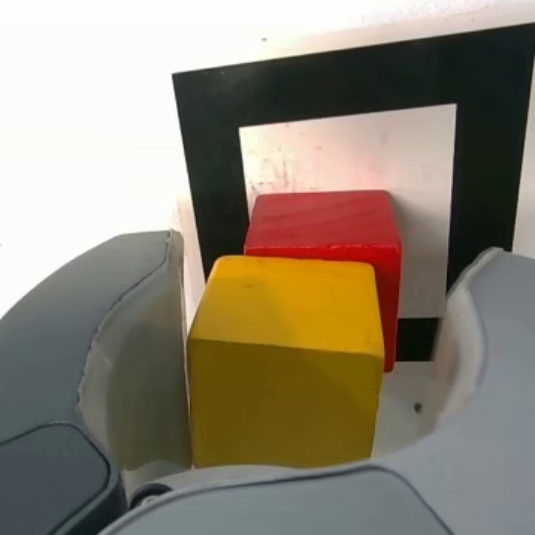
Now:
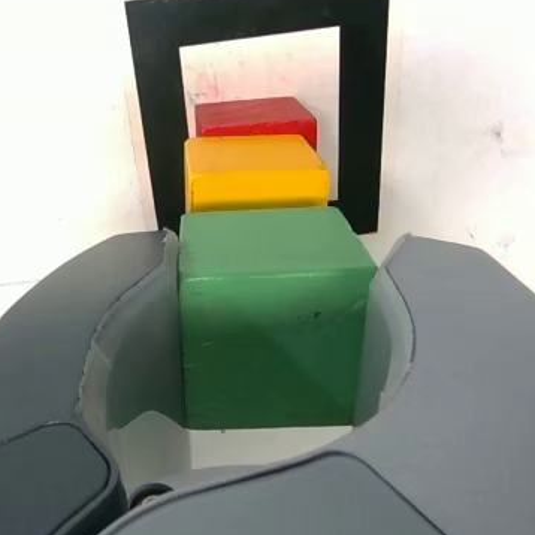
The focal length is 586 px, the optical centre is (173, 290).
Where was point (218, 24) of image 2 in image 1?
[289, 100]
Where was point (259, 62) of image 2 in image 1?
[342, 146]
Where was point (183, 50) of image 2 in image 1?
[243, 130]
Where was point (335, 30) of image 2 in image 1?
[450, 109]
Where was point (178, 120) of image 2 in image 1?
[238, 211]
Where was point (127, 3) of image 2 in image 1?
[175, 76]
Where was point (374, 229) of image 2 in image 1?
hidden
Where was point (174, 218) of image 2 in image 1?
hidden
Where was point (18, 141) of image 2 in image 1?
[55, 225]
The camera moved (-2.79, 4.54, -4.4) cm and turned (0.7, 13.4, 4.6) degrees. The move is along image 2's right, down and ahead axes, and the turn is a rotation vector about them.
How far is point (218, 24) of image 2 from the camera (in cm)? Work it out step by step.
Same point in image 1: (289, 100)
Lens distortion: small
With the camera's turn undone = (289, 100) rotated by (-0.7, -13.4, -4.6) degrees = (135, 108)
Disparity in y = 108 − 24 = 84 px
Pixels from centre = 108 − 290 = -182 px
Depth = (focal length × move down − pixels from centre × move ahead) ÷ disparity = (586 × 4.54 − (-182) × (-4.4)) ÷ 84 = (2660.44 − 800.8) ÷ 84 = 1859.64 ÷ 84 = 22.1 cm
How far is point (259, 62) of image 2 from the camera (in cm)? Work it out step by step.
Same point in image 1: (342, 146)
Lens distortion: small
With the camera's turn undone = (342, 146) rotated by (-0.7, -13.4, -4.6) degrees = (189, 151)
Disparity in y = 151 − 62 = 89 px
Pixels from centre = 151 − 290 = -139 px
Depth = (focal length × move down − pixels from centre × move ahead) ÷ disparity = (586 × 4.54 − (-139) × (-4.4)) ÷ 89 = (2660.44 − 611.6) ÷ 89 = 2048.84 ÷ 89 = 23.0 cm
